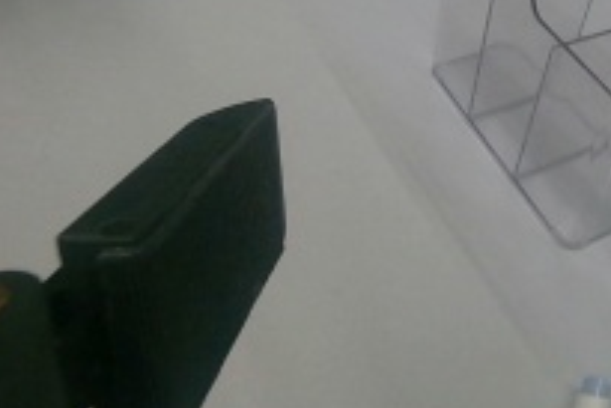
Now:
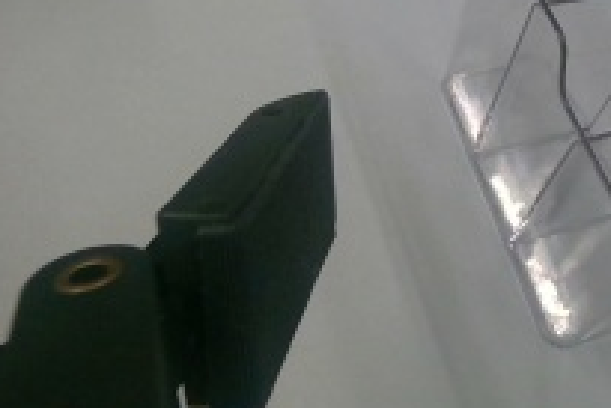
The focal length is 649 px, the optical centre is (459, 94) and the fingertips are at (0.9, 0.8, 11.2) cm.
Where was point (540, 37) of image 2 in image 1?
out of view
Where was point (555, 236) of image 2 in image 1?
[550, 166]
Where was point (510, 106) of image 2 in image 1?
[490, 79]
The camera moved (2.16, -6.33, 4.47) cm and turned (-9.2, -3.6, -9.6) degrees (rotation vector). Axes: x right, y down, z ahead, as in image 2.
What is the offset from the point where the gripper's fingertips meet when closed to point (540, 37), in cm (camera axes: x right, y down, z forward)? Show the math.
Same point in image 1: out of view, so can't triangulate
Depth by eye ≈ 20.3 cm
Right of the camera = (x - centre x) * depth / focal length = (540 - 459) * 20.3 / 649 = 2.5 cm
Down from the camera = (y - centre y) * depth / focal length = (37 - 94) * 20.3 / 649 = -1.8 cm
Offset = (right, down, depth) - fingertips = (2.5, -1.8, 20.3) - (0.9, 0.8, 11.2) = (1.6, -2.6, 9.1) cm
Is that point where the fingertips would close? no
